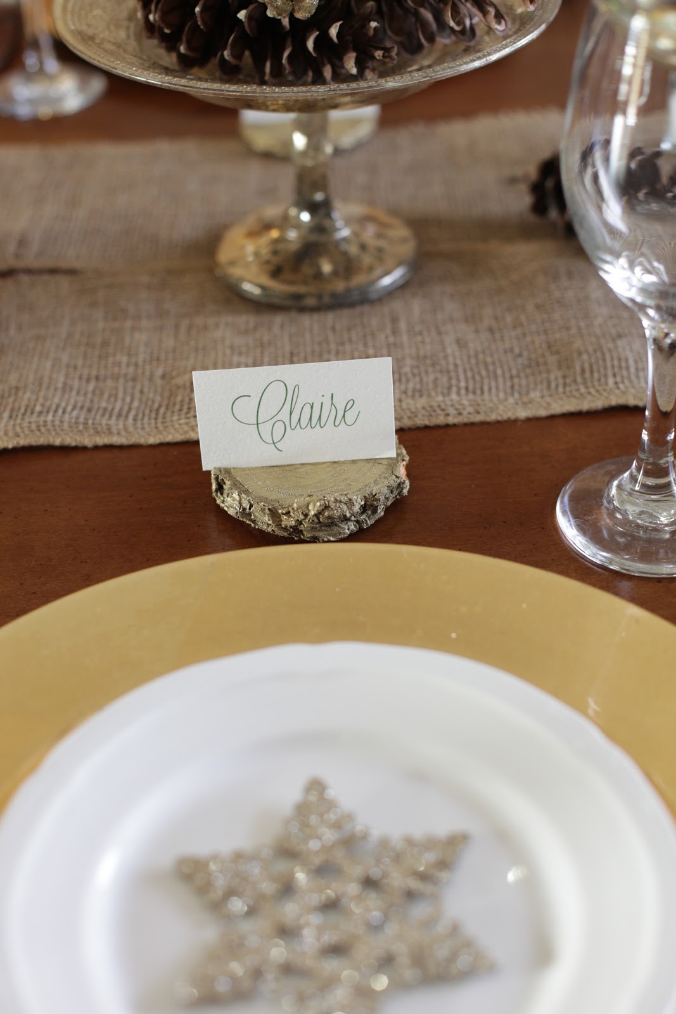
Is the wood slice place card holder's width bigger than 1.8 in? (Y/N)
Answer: Y
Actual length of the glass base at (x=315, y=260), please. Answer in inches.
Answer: 4.0 in
